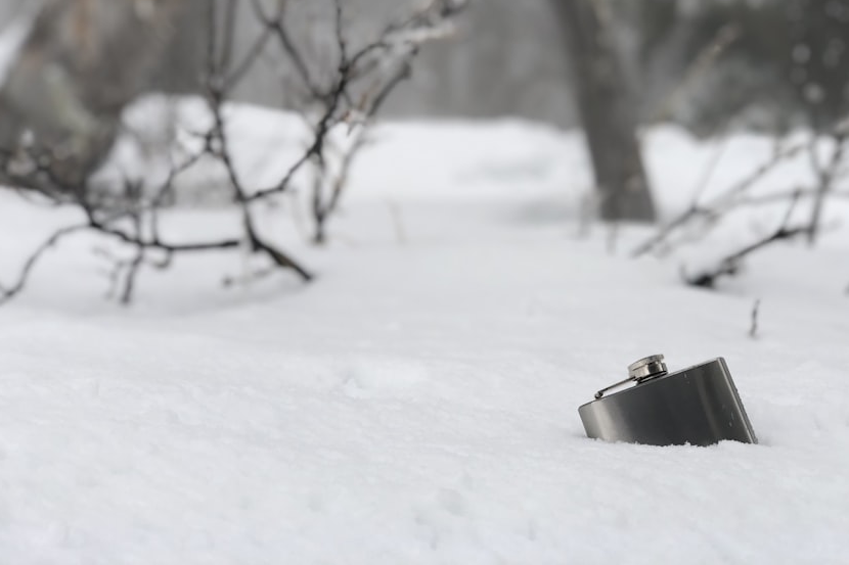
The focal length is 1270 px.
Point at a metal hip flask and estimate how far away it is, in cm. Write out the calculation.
Pixel: (669, 406)
Endpoints: (579, 410), (743, 404)
Size in the image = √((743 − 579)² + (410 − 404)²) = 164 px
Real size ≈ 9.3 cm
Distance = focal length × real size ÷ size in the image = 1270 × 9.3 ÷ 164 = 72.0 cm
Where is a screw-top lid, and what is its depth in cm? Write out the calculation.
Pixel: (639, 372)
Endpoints: (594, 395), (664, 360)
Size in the image = √((664 − 594)² + (395 − 360)²) = 78 px
Real size ≈ 4.5 cm
Distance = focal length × real size ÷ size in the image = 1270 × 4.5 ÷ 78 = 73.3 cm
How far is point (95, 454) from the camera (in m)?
0.660
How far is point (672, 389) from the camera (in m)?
0.721
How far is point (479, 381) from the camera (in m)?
0.807
